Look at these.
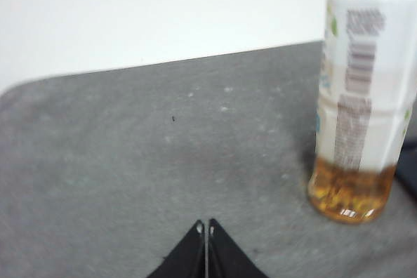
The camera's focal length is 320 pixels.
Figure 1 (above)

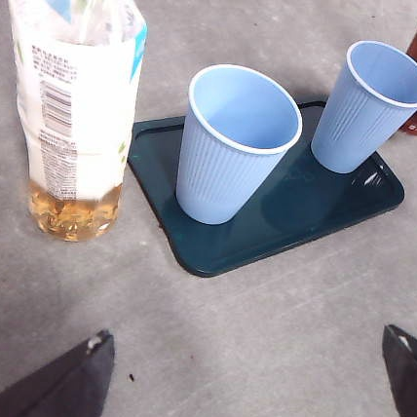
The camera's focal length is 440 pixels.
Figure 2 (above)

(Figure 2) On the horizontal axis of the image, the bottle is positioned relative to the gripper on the left.
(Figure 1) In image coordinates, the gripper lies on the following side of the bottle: left.
